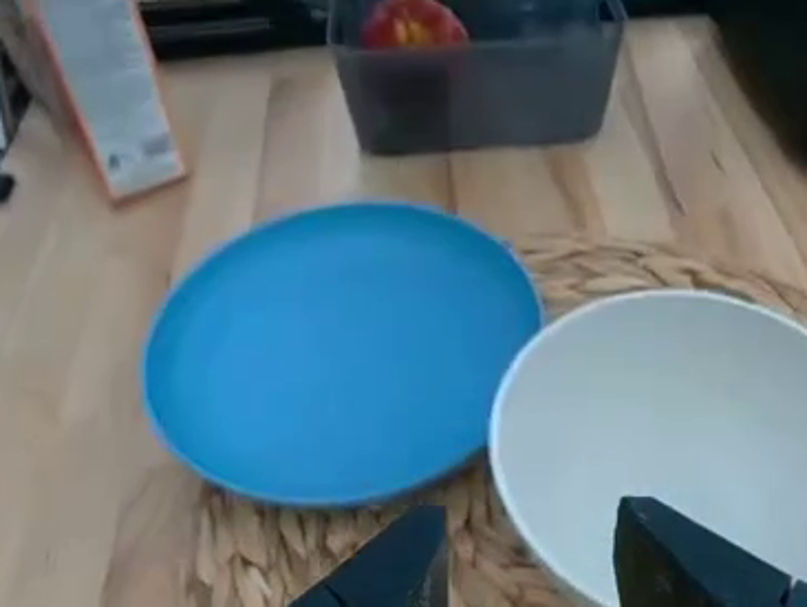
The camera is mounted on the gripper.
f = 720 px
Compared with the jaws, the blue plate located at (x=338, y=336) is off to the left.
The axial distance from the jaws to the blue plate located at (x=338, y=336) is 11.0 inches.
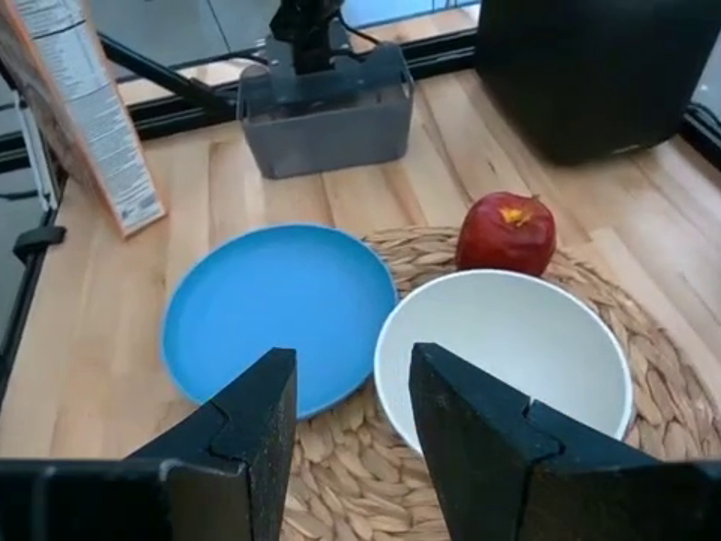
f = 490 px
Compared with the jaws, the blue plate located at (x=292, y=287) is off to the left.
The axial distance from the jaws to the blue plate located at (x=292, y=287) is 12.6 inches.
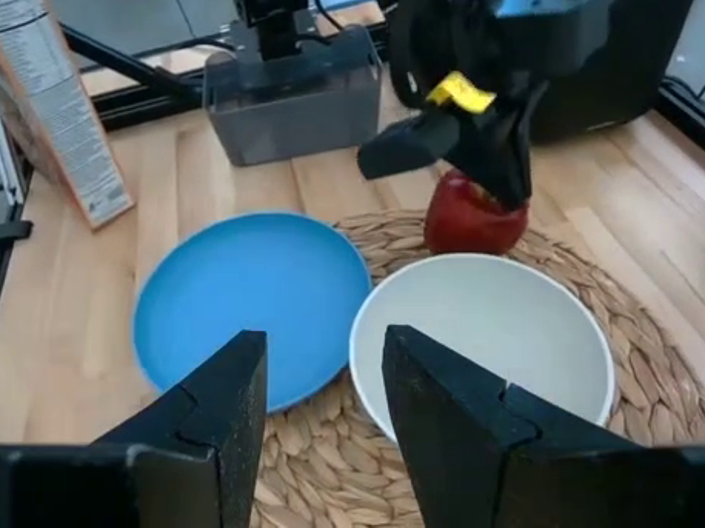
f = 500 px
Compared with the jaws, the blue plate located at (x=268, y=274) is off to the left.
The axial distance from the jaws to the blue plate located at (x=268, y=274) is 12.6 inches.
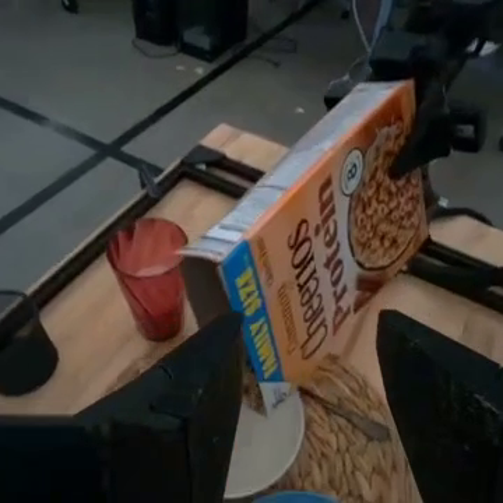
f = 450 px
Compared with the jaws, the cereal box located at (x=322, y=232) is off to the right.
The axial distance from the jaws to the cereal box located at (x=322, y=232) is 10.6 inches.
